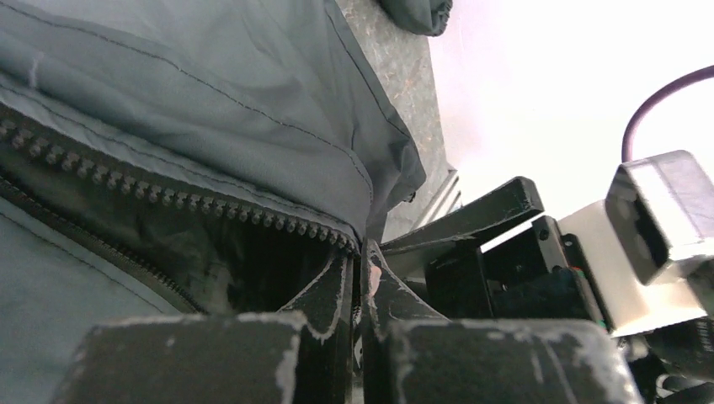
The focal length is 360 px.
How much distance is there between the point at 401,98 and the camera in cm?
45.5

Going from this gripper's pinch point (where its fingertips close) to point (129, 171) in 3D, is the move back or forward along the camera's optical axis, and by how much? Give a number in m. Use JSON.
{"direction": "back", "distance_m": 0.042}

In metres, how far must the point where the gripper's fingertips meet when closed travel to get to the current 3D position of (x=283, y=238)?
0.12

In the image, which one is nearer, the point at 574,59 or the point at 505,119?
the point at 574,59

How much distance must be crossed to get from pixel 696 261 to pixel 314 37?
10.56 inches

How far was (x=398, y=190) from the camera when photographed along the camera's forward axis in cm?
36.2

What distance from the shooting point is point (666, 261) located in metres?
0.13

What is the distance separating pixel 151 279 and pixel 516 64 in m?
0.53

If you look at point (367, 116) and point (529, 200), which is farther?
point (367, 116)

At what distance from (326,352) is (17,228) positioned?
0.539 feet

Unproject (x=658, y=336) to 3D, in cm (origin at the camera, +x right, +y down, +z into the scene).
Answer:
(15.8, 7.1, 19.2)

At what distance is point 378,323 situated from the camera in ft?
0.23

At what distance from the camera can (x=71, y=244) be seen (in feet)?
0.51

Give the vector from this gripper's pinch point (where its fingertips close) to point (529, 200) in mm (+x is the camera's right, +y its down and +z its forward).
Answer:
(84, -20, 30)

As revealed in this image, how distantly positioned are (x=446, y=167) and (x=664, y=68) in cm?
31.1

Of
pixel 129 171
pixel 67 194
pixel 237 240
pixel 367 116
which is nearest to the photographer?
pixel 129 171

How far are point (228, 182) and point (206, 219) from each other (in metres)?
0.10

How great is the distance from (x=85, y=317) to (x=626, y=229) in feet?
0.78

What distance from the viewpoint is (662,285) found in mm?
147

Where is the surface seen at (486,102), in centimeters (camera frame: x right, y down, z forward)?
(19.3, -15.8, 56.7)

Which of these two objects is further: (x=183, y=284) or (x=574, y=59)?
(x=574, y=59)

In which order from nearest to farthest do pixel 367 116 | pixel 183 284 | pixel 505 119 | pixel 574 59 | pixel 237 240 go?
pixel 183 284 → pixel 237 240 → pixel 367 116 → pixel 574 59 → pixel 505 119

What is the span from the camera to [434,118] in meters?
0.56

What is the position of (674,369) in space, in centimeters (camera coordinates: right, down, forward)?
(16.9, 9.0, 19.5)

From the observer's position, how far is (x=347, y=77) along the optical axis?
326 mm

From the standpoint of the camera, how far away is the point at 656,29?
1.459ft

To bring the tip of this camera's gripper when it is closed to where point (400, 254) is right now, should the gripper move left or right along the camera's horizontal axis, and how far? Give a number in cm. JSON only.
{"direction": "right", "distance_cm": 2.3}
